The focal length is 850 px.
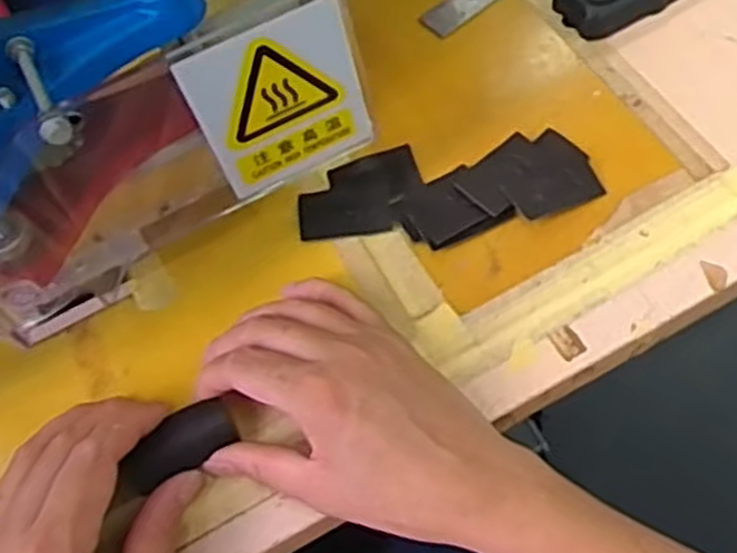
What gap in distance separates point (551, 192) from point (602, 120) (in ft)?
0.208

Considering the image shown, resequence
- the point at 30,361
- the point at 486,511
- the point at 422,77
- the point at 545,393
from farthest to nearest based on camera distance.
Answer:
the point at 422,77
the point at 30,361
the point at 545,393
the point at 486,511

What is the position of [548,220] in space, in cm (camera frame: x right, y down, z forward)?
(10.4, -3.3, 48.7)

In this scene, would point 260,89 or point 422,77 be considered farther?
point 422,77

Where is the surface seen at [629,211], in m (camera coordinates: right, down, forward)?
(0.151, -0.038, 0.485)

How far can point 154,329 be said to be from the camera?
49.7cm

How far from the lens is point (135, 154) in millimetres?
454

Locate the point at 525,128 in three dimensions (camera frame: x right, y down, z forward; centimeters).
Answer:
(9.7, -9.1, 52.1)

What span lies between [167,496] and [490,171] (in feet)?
0.839

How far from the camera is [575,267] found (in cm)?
47.3

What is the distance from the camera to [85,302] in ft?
1.660

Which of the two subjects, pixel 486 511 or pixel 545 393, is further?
pixel 545 393

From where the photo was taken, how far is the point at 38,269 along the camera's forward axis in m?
0.440

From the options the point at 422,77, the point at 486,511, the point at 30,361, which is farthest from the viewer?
the point at 422,77

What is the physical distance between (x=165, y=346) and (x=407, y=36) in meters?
0.264

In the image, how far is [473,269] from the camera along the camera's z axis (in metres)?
0.481

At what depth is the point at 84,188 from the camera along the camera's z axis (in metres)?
0.439

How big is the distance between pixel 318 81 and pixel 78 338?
0.211 metres

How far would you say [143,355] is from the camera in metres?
0.490

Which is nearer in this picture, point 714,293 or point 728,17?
point 714,293

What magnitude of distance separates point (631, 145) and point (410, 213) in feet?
0.461

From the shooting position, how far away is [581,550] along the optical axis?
1.289 ft

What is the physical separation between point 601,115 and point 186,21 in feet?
0.826
